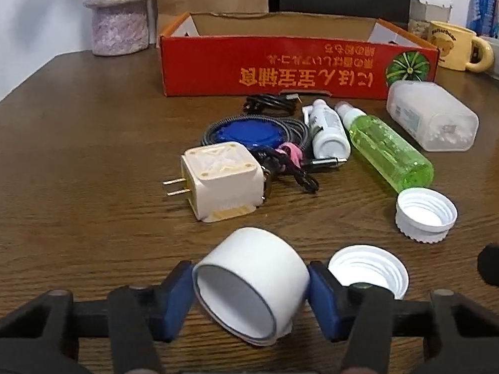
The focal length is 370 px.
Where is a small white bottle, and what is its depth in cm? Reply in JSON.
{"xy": [326, 137], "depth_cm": 27.4}
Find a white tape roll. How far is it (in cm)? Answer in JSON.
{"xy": [252, 286], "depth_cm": 12.5}
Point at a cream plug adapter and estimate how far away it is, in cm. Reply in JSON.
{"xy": [222, 180], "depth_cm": 21.7}
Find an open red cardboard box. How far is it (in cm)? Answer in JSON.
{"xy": [296, 74], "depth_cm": 40.5}
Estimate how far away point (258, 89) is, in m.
0.415
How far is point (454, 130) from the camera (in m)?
0.308
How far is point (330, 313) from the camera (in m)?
0.106
